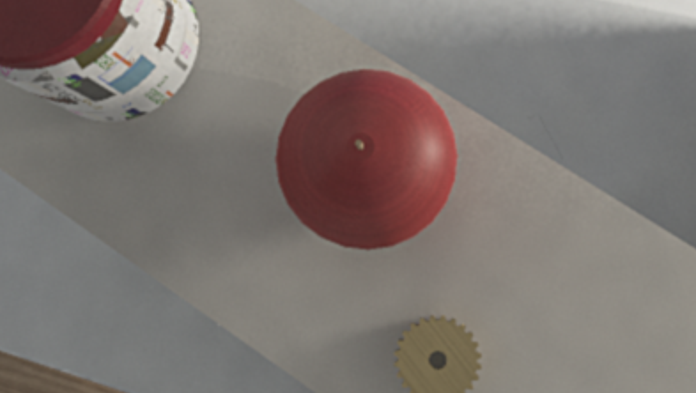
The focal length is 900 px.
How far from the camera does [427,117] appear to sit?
0.39 metres

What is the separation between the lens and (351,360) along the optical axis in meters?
0.45

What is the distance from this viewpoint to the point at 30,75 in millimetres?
366

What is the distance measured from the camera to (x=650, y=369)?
432mm

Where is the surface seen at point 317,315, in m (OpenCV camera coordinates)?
(-0.015, 0.058, 0.448)

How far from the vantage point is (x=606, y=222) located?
440 millimetres

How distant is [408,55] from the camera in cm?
73.1

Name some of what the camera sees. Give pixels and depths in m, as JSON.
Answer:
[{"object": "gear", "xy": [441, 377], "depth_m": 0.432}]

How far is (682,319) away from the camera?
0.43 m

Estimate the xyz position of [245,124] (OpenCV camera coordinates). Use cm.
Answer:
(-5.3, -3.7, 46.1)

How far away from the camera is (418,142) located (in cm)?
38.1
